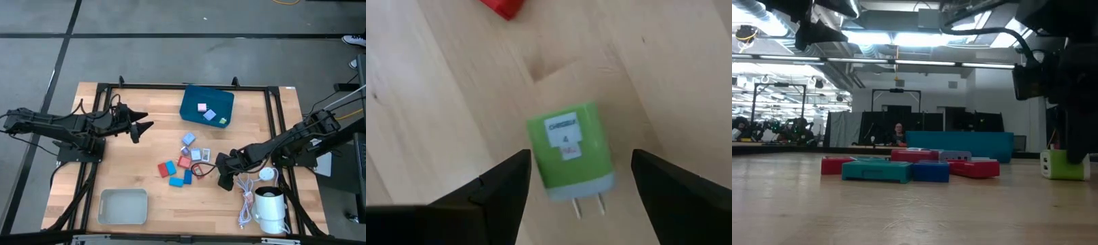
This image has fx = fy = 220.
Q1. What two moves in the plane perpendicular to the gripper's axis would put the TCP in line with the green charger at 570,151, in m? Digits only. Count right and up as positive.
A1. [-0.008, 0.009]

